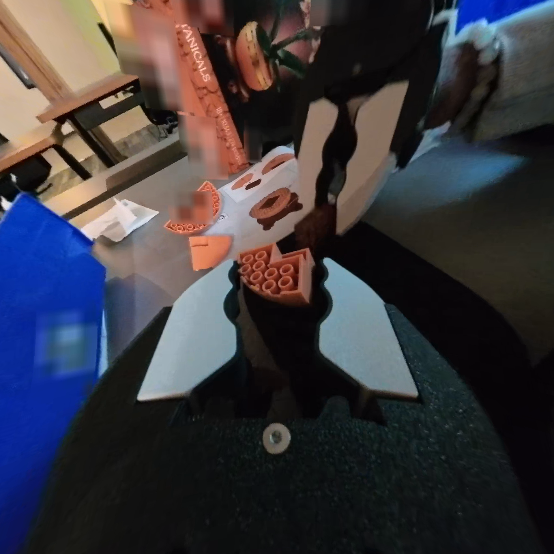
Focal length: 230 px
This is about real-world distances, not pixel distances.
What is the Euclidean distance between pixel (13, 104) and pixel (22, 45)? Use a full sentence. The real-world distance between pixel (13, 104) and pixel (22, 45) is approximately 2.86 meters.
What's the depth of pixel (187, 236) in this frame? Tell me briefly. The distance from the camera to pixel (187, 236) is 0.29 meters.
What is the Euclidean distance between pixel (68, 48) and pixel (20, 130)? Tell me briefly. The distance from pixel (68, 48) to pixel (20, 130) is 1.49 meters.
